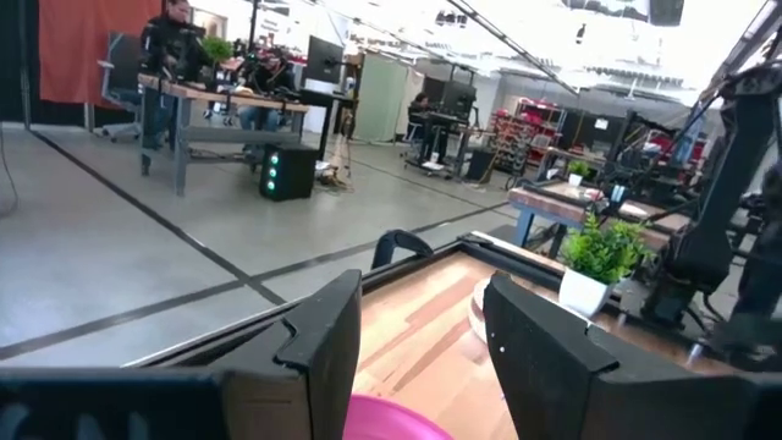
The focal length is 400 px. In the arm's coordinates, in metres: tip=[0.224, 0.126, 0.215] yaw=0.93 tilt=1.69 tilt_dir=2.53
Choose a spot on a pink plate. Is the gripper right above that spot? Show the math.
Pink plate: pixel (381, 421)
Going straight down, the gripper lands: below the image
Offset right in the image ~ 0.020 m
Offset up in the image ~ 0.180 m
Image right, in the arm's axes = (cos(yaw), sin(yaw)) = (cos(0.93), sin(0.93)) = (0.598, 0.802)
Image up, in the arm's axes = (-sin(yaw), cos(yaw)) = (-0.802, 0.598)
Move = offset right * image right + offset up * image up = 0.020 * (0.598, 0.802) + 0.180 * (-0.802, 0.598) = (-0.132, 0.124) m
New position = tip + move = (0.224, 0.126) + (-0.132, 0.124) = (0.092, 0.250) m
Distance to move = sqrt((-0.132)**2 + 0.124**2) = 0.181 m
Lined up (within 0.02 m)? 0.181 >= 0.02, so no
